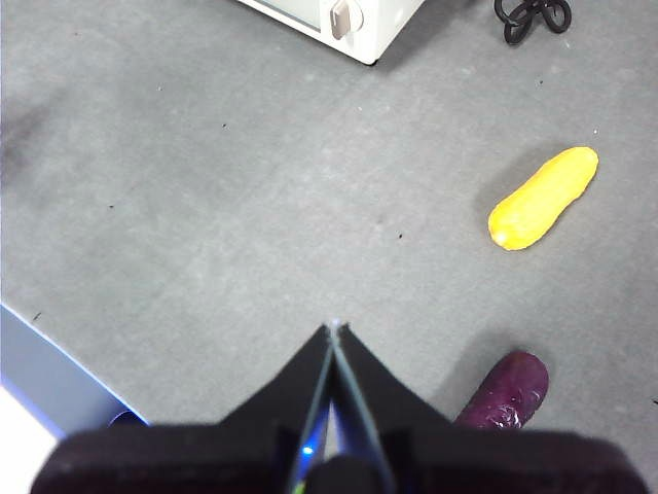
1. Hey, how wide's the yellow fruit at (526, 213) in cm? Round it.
4
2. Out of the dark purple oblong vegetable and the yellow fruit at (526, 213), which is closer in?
dark purple oblong vegetable
